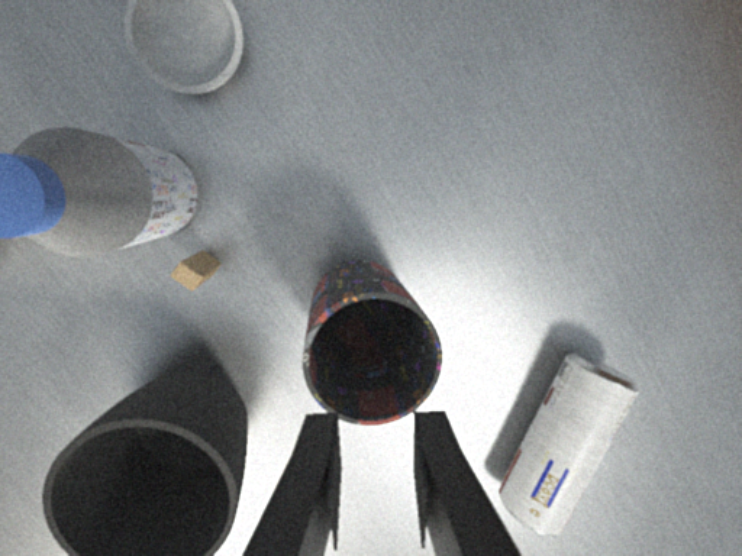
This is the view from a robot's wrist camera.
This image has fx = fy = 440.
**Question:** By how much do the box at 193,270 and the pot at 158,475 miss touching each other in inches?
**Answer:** about 2.6 inches

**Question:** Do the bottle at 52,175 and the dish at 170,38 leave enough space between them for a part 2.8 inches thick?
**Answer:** no

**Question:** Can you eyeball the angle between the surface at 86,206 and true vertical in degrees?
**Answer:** about 28 degrees

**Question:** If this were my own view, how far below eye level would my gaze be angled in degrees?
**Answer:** about 77 degrees

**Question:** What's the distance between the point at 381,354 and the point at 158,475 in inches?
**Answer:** about 7.5 inches

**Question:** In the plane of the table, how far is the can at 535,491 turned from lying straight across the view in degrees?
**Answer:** about 67 degrees

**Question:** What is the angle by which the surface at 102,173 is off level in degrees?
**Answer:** about 62 degrees

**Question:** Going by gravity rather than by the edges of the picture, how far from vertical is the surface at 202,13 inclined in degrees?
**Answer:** about 90 degrees

